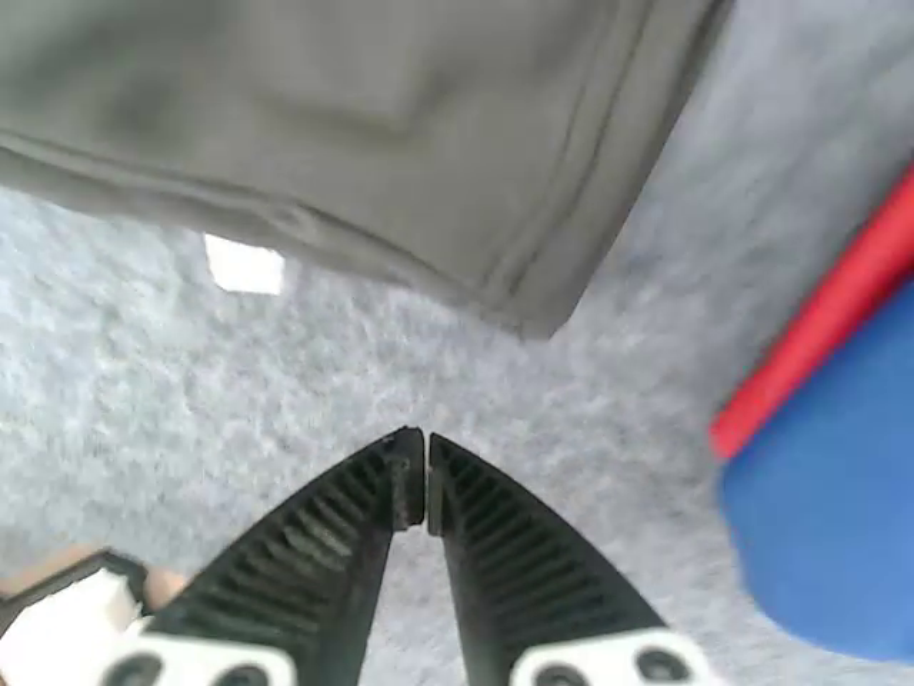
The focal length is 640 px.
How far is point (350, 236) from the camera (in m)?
0.165
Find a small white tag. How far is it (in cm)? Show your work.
Location: (244, 263)
Opposite edges: (207, 260), (284, 279)
Size in pixels = √((284 - 207)² + (279 - 260)²) = 79 px
Real size ≈ 2.0 cm
Depth = focal length × real size / size in pixels = 640 × 2.0 / 79 = 16.2 cm
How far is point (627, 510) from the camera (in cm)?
20.6
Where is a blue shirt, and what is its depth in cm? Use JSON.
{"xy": [843, 516], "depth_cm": 13.2}
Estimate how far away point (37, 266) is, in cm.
17.6
